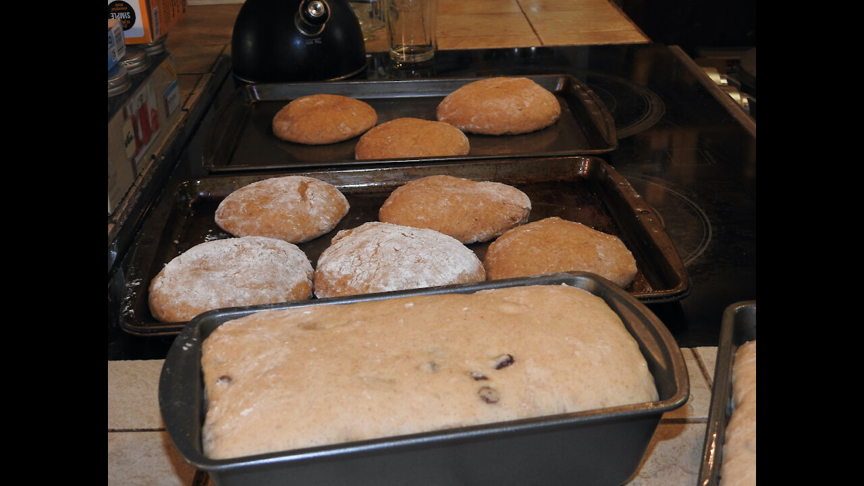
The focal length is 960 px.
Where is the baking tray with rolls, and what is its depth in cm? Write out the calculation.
Location: (375, 182)
Endpoints: (138, 239), (647, 208)
Apparent size = sqrt((647 - 138)**2 + (239 - 208)**2) = 510 px
Actual size ~ 38.0 cm
Distance from the camera = focal length * actual size / apparent size = 960 * 38.0 / 510 = 71.5 cm
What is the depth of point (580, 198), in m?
0.73
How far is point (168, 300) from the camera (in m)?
0.60
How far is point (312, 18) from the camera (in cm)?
88.0
